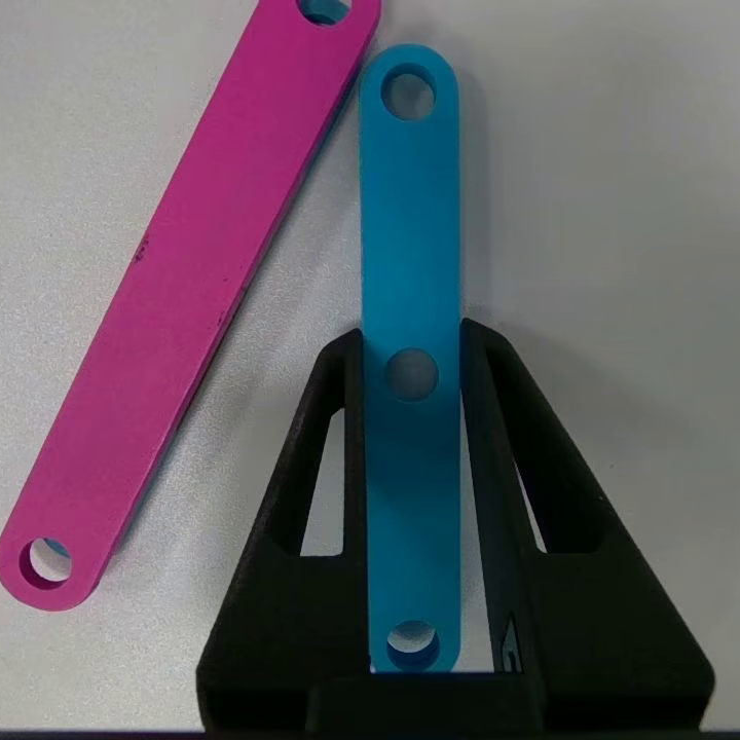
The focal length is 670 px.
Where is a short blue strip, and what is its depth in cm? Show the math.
Pixel: (411, 339)
Edge pixels: (364, 358), (459, 357)
Span in pixels = sqrt((459 - 364)^2 + (358 - 357)^2) = 95 px
Real span ≈ 1.7 cm
Depth = focal length * real span / span in pixels = 670 * 1.7 / 95 = 12.0 cm
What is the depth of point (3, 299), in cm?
12.6
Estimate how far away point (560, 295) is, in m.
0.13
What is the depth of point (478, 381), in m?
0.11
